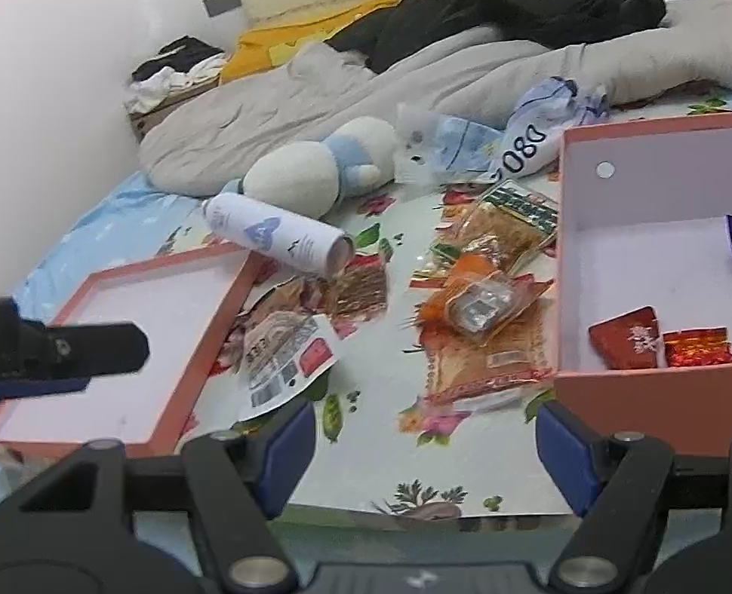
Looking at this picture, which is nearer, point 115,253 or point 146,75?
point 115,253

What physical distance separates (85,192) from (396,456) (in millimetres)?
1791

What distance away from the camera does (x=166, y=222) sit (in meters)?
0.971

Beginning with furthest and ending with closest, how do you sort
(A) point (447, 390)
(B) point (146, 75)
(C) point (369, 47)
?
(B) point (146, 75)
(C) point (369, 47)
(A) point (447, 390)

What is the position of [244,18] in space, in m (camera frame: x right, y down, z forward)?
(-0.540, -1.170, 2.126)

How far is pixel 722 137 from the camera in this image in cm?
44.7

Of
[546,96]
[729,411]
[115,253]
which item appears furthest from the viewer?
[115,253]

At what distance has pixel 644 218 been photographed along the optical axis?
52.7 centimetres

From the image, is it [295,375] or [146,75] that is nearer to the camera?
[295,375]

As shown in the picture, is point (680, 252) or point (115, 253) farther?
point (115, 253)

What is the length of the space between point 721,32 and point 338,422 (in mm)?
853

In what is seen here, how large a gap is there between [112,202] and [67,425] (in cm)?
76.3

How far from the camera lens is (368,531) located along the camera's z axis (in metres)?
0.357

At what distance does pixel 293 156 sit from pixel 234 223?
0.120 metres

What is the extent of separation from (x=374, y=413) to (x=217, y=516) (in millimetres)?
388

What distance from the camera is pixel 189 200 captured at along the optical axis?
1.018 meters

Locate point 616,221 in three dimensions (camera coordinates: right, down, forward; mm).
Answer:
(262, -78, 540)

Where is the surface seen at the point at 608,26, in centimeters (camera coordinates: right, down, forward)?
(41.5, -47.4, 82.7)

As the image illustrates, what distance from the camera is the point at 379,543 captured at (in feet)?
1.138

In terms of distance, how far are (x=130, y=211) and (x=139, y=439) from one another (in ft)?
2.368

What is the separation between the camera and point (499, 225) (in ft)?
1.910

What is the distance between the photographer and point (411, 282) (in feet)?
1.922

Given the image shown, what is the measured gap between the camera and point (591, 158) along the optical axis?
0.512 m
